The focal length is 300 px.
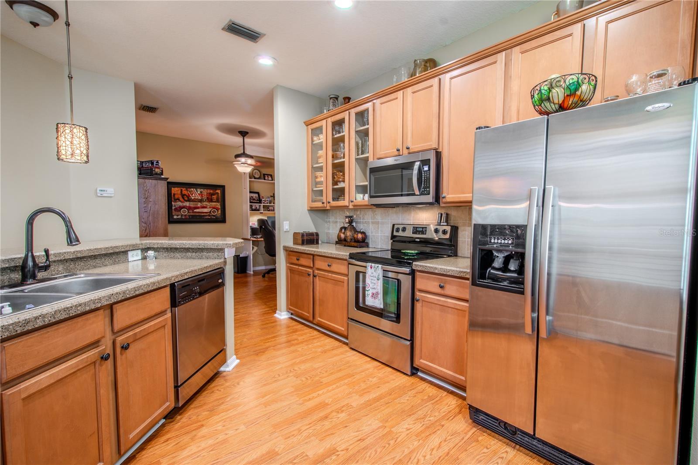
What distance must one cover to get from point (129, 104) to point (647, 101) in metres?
4.60

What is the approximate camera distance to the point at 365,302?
2668 mm

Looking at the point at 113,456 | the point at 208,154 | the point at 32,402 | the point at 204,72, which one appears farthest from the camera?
the point at 208,154

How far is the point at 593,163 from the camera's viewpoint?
137 cm

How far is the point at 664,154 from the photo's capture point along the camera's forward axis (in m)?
1.20

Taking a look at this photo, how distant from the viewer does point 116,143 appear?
3455 millimetres

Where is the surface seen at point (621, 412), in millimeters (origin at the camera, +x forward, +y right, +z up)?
(1320, 1209, -796)

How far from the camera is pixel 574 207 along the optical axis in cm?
142

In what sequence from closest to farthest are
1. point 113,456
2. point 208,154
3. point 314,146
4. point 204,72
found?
1. point 113,456
2. point 204,72
3. point 314,146
4. point 208,154

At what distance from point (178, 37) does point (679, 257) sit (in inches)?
143

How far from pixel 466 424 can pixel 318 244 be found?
251 cm

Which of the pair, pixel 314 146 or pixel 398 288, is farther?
pixel 314 146

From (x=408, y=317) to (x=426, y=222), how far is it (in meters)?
1.02

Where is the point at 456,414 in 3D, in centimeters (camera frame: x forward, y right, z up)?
(193, 70, -118)

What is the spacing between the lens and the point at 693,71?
1467 mm

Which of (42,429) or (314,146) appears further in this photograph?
(314,146)

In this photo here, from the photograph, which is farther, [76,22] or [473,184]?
[76,22]

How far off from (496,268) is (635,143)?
83 cm

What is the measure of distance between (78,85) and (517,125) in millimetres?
4289

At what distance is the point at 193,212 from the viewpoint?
6168mm

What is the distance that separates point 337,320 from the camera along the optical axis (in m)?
3.03

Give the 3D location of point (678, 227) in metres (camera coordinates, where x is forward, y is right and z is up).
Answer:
(1.17, 1.30, 0.02)

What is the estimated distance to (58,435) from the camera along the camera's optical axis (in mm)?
1155
